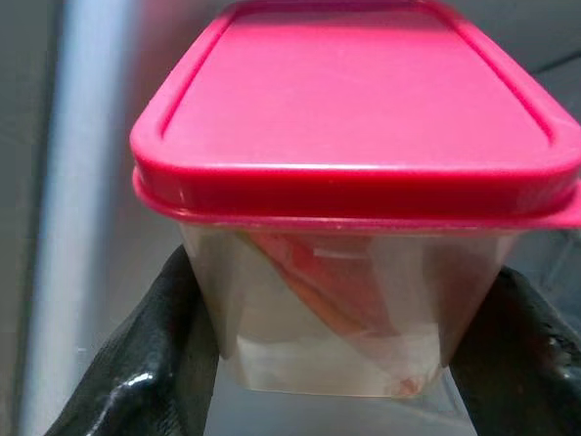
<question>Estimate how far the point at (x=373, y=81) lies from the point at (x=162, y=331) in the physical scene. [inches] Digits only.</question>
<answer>2.2</answer>
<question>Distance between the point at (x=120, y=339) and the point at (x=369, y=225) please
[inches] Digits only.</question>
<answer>1.7</answer>
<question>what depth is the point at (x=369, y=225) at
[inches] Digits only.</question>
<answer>2.1</answer>
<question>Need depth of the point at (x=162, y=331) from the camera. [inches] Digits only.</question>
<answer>2.4</answer>
